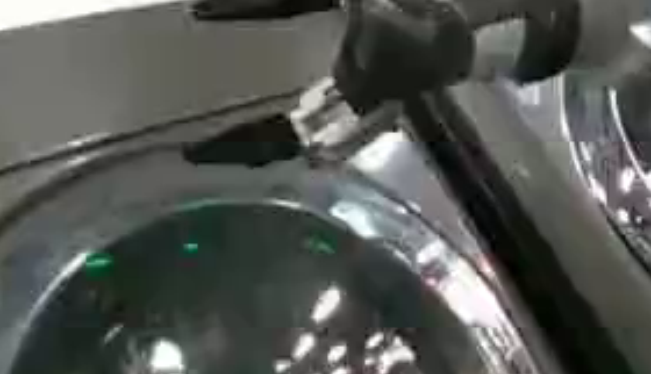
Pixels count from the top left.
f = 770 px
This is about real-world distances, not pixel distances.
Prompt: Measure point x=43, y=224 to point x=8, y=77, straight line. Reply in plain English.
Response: Looks like 15.9 centimeters.

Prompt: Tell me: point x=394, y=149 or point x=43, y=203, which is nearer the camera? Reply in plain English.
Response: Point x=43, y=203 is in front.

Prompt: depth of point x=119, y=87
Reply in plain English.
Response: Close to 71.4 centimeters.

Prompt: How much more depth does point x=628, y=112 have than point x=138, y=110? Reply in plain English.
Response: Roughly 24.1 centimeters.

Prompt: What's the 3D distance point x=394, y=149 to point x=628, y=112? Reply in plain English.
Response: It's about 33.1 centimeters.

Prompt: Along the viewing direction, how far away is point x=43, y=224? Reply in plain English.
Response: It's about 57.5 centimeters away.

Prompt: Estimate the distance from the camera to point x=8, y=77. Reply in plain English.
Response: It's roughly 65.8 centimeters from the lens.

